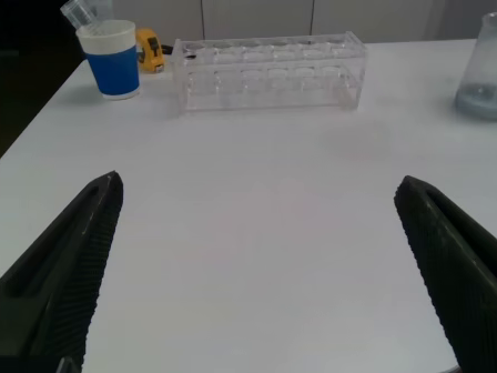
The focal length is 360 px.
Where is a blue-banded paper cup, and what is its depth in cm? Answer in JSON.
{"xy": [110, 46], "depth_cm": 46.4}
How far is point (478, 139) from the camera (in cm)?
39.4
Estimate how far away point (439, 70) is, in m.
0.54
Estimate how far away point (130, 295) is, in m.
0.26
